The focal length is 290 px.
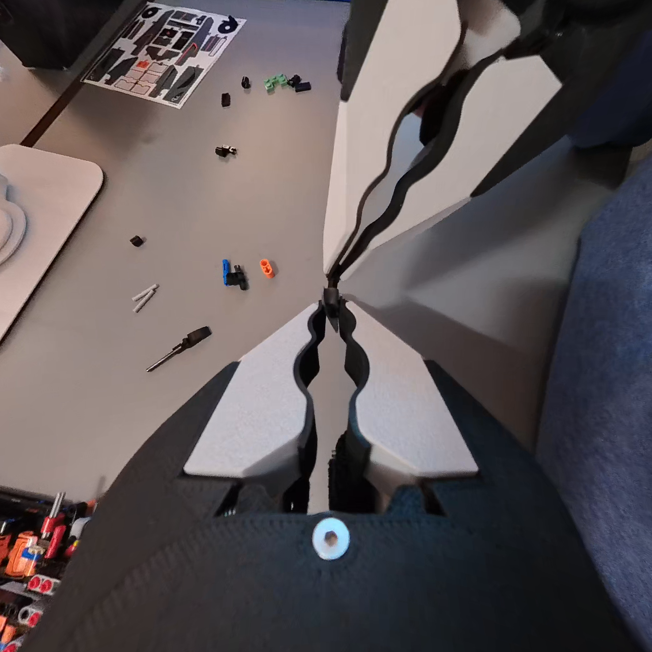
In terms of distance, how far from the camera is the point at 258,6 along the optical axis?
0.38 metres

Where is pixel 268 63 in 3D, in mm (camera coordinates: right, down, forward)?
(-64, -293, 341)

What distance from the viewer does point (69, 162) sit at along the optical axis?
33.1cm

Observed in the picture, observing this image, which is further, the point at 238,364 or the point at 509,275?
the point at 509,275

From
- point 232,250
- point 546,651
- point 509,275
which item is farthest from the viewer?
point 232,250

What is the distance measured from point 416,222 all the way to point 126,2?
1.910 feet

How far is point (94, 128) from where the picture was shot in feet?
1.14

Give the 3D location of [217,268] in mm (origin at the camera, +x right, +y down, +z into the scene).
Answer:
(-96, -51, 267)

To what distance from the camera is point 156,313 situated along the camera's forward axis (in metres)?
0.26

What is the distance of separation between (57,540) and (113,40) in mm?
552

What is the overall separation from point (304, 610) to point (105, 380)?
0.27m

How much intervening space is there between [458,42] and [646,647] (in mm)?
253

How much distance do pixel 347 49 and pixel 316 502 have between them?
0.758ft

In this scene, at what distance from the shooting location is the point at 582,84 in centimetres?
9.8

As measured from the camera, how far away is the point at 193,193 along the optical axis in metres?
0.30

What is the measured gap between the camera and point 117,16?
41.2 centimetres

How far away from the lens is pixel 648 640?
0.12 m

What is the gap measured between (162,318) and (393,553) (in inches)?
10.39

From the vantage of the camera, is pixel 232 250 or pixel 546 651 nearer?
pixel 546 651

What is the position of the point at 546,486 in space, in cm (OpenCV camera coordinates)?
(4.5, 3.3, 5.8)

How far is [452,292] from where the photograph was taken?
8.97 inches

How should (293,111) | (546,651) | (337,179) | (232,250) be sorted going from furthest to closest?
(293,111)
(232,250)
(337,179)
(546,651)
